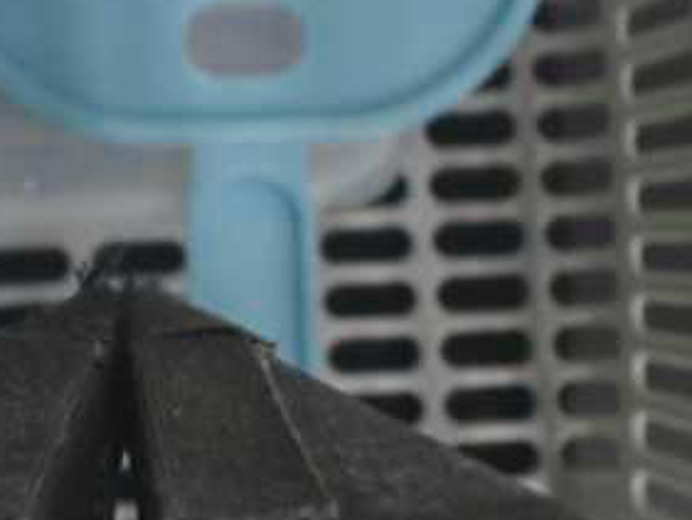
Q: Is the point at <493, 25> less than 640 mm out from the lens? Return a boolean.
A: true
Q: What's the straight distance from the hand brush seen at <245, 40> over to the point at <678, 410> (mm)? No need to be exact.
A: I'd say 135 mm.
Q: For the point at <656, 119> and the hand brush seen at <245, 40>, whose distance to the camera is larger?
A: The point at <656, 119> is farther.
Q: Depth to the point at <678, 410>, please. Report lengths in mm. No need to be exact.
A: 373 mm, roughly.
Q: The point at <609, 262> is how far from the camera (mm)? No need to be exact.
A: Roughly 404 mm.
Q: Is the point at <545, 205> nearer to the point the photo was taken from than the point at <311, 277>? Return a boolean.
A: false
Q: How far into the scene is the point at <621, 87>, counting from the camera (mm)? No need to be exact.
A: Approximately 397 mm.
